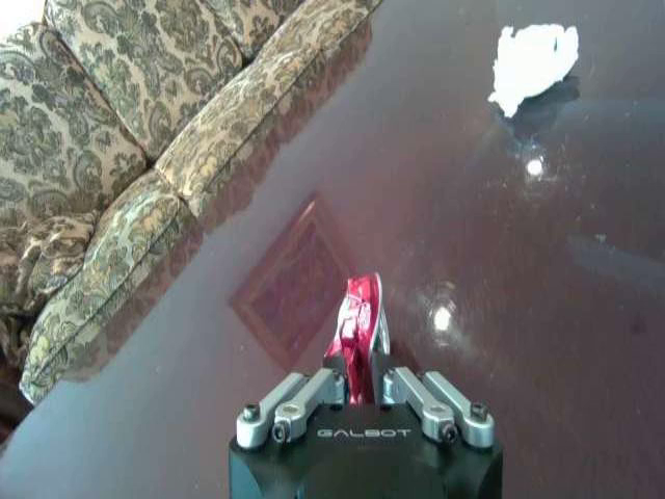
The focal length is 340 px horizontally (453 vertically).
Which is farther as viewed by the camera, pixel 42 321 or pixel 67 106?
pixel 67 106

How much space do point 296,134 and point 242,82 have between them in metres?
0.724

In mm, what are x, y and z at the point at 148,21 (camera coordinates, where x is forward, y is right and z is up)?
(1351, -758, 706)

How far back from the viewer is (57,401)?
543 millimetres

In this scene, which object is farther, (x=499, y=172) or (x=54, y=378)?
(x=54, y=378)

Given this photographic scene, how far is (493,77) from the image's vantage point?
1.386ft

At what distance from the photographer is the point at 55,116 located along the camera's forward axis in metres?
1.240

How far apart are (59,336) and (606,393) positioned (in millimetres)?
1111

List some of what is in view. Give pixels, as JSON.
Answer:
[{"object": "red wrapper", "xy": [358, 334]}]

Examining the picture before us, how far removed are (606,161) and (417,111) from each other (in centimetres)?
24.1

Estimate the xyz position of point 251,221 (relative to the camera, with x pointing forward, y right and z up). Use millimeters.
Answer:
(536, -134, 40)

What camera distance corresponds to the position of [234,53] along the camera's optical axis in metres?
1.510

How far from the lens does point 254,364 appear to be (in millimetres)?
358

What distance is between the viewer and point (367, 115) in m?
0.535

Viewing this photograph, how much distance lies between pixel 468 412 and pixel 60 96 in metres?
1.620

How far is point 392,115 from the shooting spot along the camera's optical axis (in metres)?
0.497

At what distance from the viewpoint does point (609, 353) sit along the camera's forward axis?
20.2 cm

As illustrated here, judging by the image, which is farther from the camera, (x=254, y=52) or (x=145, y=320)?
(x=254, y=52)
